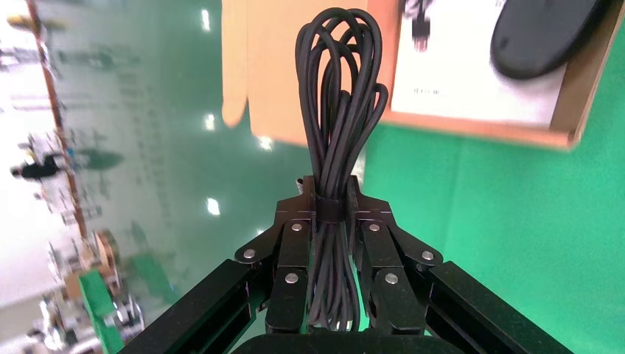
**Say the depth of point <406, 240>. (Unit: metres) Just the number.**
0.118

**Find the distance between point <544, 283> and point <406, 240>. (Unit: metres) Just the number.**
0.243

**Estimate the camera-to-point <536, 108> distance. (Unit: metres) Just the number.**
0.252

